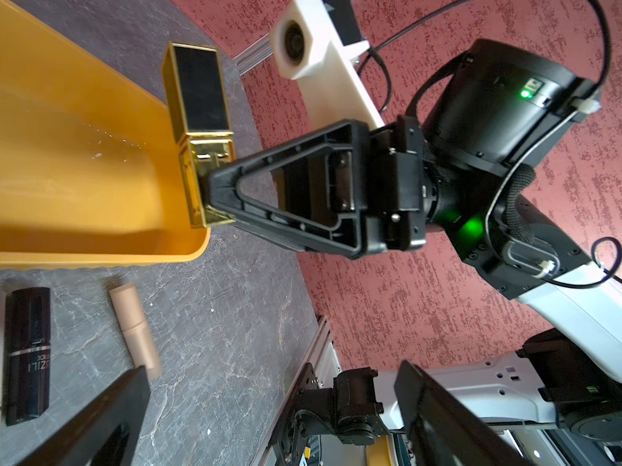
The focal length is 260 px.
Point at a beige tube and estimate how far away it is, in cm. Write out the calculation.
Location: (126, 301)
Edges: (120, 286), (152, 379)
Span in the image = sqrt((152 - 120)^2 + (379 - 286)^2) = 98 px
Real span ≈ 8.3 cm
Depth = focal length * real span / span in the image = 260 * 8.3 / 98 = 22.0 cm
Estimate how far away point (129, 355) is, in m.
0.24
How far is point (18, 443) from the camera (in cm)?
16.4
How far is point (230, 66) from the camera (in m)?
0.68
